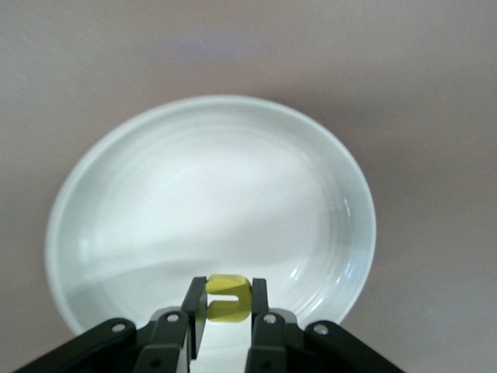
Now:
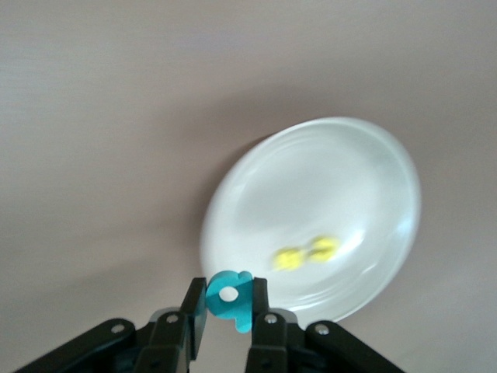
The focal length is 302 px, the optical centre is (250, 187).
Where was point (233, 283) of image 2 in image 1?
moved
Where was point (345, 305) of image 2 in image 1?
hidden
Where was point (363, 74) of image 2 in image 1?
[309, 44]
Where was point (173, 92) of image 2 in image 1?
[14, 38]
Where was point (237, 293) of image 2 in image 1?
moved
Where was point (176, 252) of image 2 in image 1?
[31, 262]
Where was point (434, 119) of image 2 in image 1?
[414, 121]
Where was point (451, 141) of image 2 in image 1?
[437, 154]
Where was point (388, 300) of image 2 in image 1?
hidden
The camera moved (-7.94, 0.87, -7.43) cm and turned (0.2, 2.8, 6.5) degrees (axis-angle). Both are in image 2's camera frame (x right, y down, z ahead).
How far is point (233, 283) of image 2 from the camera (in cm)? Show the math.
Match in image 1: it moved, so can't triangulate
Estimated depth ~ 14.6 cm
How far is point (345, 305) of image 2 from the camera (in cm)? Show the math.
Match in image 1: hidden, so can't triangulate
Estimated depth ~ 30.2 cm
